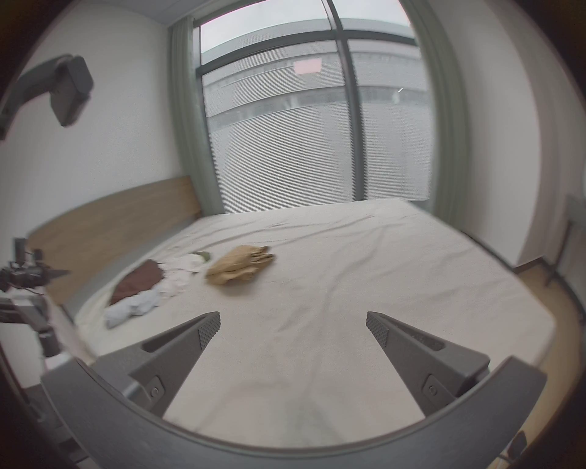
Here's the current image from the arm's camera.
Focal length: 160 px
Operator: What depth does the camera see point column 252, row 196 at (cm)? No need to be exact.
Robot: Roughly 153 cm.
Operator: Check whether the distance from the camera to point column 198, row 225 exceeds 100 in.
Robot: No.
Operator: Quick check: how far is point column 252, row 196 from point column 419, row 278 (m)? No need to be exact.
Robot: It comes to 1.47 m.
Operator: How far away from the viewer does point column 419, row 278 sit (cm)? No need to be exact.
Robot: Roughly 41 cm from the viewpoint.
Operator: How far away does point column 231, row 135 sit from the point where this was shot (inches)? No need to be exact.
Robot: 52 in from the camera.
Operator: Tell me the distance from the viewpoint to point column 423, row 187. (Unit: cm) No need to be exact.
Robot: It's 117 cm away.
